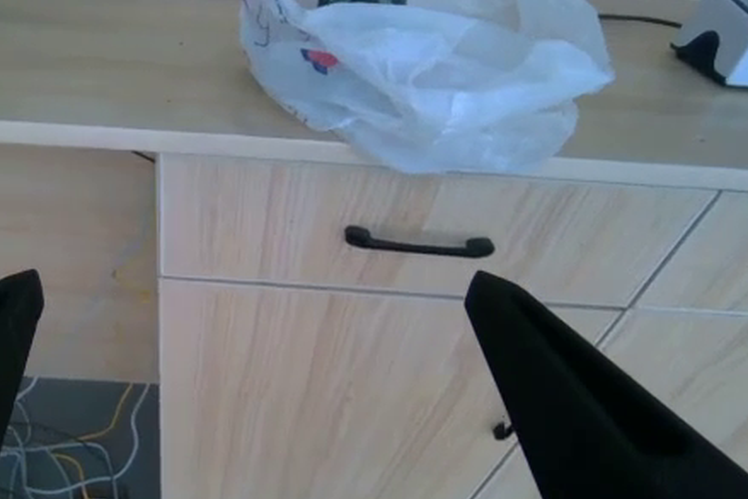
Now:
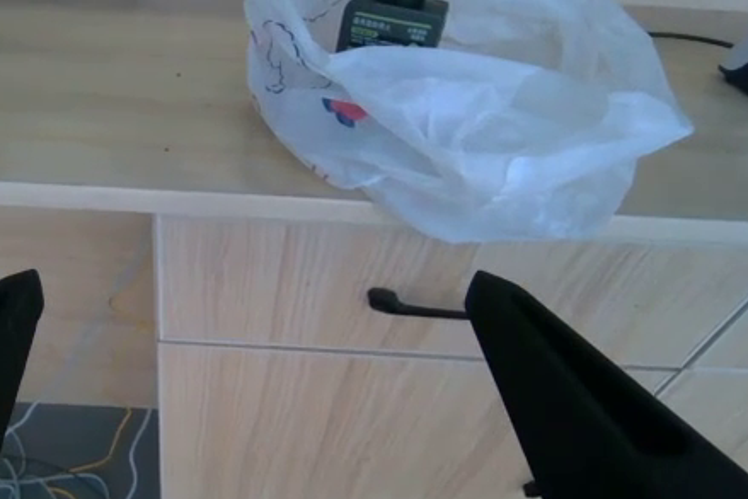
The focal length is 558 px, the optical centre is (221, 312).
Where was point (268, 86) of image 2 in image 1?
[256, 40]
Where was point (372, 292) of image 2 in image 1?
[348, 229]
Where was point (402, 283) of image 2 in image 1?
[375, 220]
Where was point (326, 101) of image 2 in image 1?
[304, 51]
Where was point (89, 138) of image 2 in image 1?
[101, 92]
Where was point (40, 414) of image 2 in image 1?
[45, 385]
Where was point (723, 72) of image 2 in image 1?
[674, 49]
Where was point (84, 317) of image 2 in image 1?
[89, 290]
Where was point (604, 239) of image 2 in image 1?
[547, 178]
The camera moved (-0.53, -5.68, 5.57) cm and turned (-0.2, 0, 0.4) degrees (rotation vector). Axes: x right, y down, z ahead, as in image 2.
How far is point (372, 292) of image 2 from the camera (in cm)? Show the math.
Same point in image 1: (348, 229)
Lens distortion: small
Corrected for the turn = (348, 229) rotated by (0.2, 0, -0.4) degrees = (347, 226)
Disparity in y = 226 − 292 = -66 px
Pixels from centre = 226 − 312 = -86 px
Depth = (focal length × move down − pixels from centre × move ahead) ÷ disparity = (558 × (-5.68) − (-86) × 5.57) ÷ (-66) = (-3169.44 − (-479.02)) ÷ (-66) = -2690.42 ÷ (-66) = 40.8 cm
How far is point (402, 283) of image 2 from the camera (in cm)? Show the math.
Same point in image 1: (375, 220)
Lens distortion: small
Corrected for the turn = (375, 220) rotated by (0.2, 0, -0.4) degrees = (374, 217)
Disparity in y = 217 − 283 = -66 px
Pixels from centre = 217 − 312 = -95 px
Depth = (focal length × move down − pixels from centre × move ahead) ÷ disparity = (558 × (-5.68) − (-95) × 5.57) ÷ (-66) = (-3169.44 − (-529.15)) ÷ (-66) = -2640.29 ÷ (-66) = 40.0 cm
